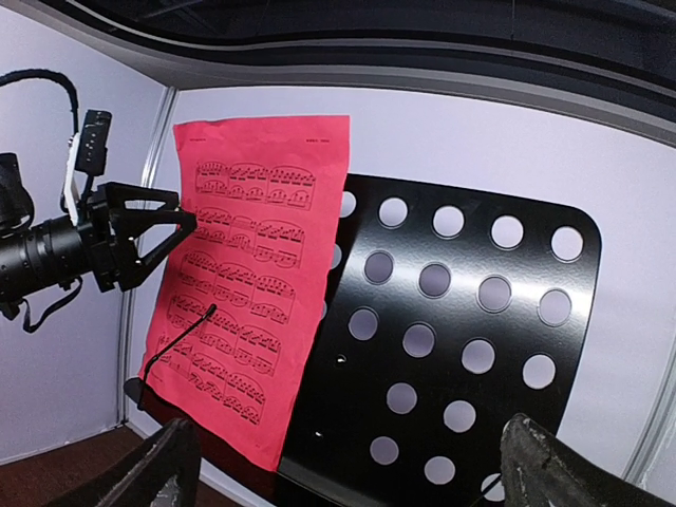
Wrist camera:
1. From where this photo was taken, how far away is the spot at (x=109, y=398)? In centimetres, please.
Estimated at 80.2 centimetres.
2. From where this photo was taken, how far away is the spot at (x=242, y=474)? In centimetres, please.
Estimated at 24.5 centimetres.
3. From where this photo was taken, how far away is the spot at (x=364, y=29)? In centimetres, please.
Estimated at 208.3 centimetres.
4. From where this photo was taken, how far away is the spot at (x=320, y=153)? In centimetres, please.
Estimated at 26.3 centimetres.
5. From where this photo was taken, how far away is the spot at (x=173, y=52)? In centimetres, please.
Estimated at 239.9 centimetres.
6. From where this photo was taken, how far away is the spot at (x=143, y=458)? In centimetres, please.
Estimated at 6.7 centimetres.
